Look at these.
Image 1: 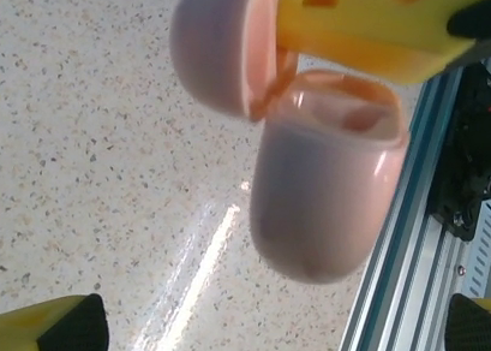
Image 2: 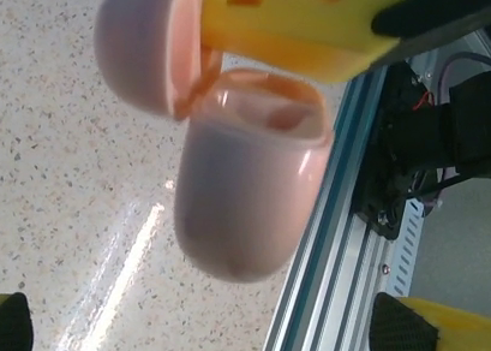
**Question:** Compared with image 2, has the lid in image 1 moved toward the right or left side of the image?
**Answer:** right

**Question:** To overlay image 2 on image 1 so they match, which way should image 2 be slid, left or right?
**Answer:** right

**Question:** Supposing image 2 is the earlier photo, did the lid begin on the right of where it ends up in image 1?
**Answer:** no

